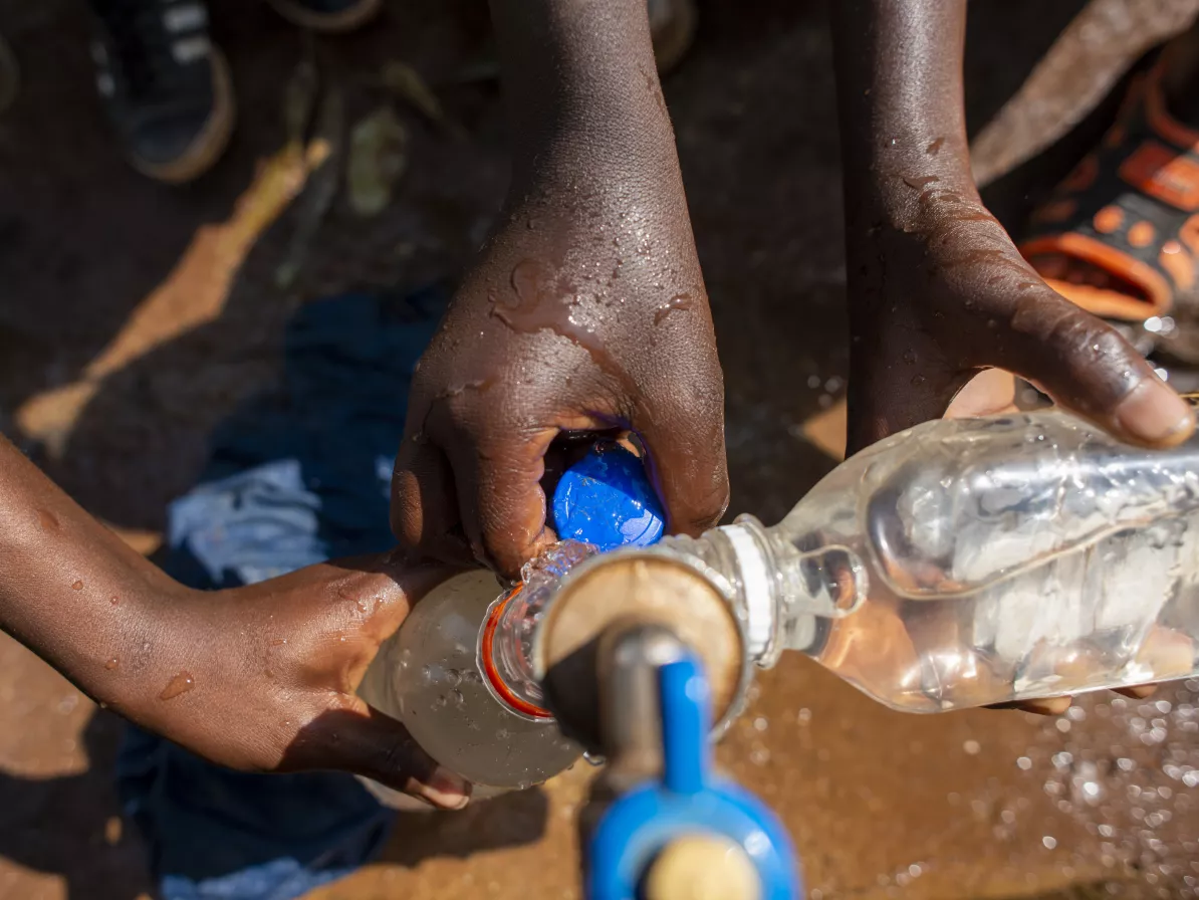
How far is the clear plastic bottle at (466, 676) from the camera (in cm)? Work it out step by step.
Opposite edges: (475, 570), (475, 801)
True size: about 6.3 cm
Size in pixels = 801 - 570 = 231 px
Focal length: about 1510 px
Distance from the camera = focal length * true size / size in pixels = 1510 * 6.3 / 231 = 41.2 cm
